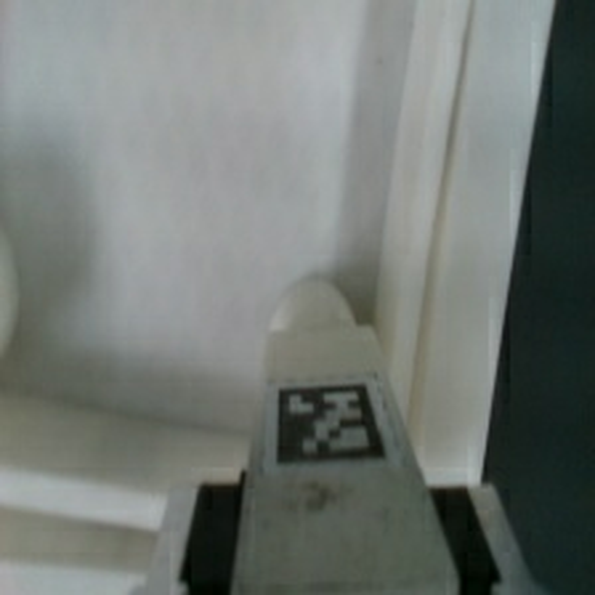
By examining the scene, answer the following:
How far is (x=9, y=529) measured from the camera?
0.121 meters

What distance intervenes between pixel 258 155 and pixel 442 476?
0.078 metres

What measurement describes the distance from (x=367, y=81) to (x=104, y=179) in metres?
0.084

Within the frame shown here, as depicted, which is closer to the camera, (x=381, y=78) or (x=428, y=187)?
(x=428, y=187)

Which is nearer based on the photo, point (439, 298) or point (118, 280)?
point (439, 298)

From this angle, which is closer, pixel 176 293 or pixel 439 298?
pixel 439 298

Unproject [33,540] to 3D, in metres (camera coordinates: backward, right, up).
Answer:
(-0.121, -0.077, -0.040)

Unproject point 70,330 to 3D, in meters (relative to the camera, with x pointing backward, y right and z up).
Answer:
(-0.138, -0.076, -0.007)

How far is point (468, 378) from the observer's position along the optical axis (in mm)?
118

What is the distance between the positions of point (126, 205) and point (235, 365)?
0.045m

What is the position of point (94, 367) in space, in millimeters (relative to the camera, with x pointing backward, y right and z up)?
(-140, -69, -14)

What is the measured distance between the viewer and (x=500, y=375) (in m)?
0.149

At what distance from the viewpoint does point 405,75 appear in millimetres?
132

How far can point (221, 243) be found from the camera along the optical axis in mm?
136

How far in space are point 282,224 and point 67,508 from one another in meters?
0.080

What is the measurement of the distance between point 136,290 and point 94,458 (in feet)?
0.104

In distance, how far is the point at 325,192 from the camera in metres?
0.136

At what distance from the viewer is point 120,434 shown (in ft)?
0.450

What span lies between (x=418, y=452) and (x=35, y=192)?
12.5 cm

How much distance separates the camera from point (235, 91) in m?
0.130

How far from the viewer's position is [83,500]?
4.84 inches
